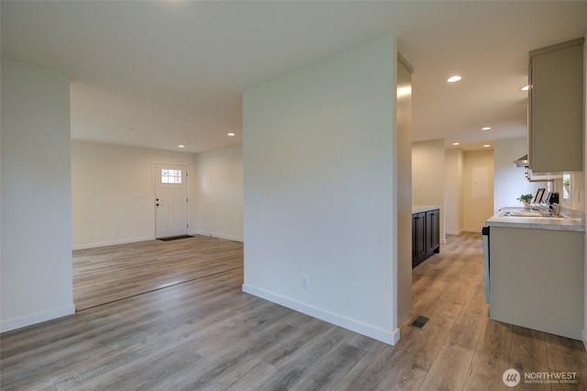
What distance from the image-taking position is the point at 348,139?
8.27 ft

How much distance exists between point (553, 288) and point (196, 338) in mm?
3177

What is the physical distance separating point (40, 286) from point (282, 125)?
2966mm

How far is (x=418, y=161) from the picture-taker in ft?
22.7

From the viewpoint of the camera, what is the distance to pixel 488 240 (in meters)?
2.85

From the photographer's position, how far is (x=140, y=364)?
2.05m

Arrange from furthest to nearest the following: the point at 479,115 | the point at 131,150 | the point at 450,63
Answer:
1. the point at 131,150
2. the point at 479,115
3. the point at 450,63

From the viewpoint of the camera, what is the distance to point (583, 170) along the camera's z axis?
2332 millimetres

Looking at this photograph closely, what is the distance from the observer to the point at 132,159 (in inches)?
283

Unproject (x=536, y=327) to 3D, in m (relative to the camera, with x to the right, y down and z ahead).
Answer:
(2.21, 1.20, 2.51)

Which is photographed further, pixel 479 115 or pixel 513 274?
pixel 479 115

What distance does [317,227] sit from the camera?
9.16 feet

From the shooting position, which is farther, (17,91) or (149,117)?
(149,117)

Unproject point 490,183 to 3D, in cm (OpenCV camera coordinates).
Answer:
(596, -38, 832)

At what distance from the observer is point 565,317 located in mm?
2381

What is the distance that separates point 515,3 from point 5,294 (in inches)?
188

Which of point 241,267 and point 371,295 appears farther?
point 241,267

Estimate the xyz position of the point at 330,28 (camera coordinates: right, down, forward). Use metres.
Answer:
(0.29, -1.31, 2.16)

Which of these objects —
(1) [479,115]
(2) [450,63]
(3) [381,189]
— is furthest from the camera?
(1) [479,115]

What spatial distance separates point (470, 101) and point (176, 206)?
7.54m

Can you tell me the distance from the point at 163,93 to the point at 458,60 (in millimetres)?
3344

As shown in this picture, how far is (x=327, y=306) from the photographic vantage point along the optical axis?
272 centimetres

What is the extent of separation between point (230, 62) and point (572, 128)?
312 cm
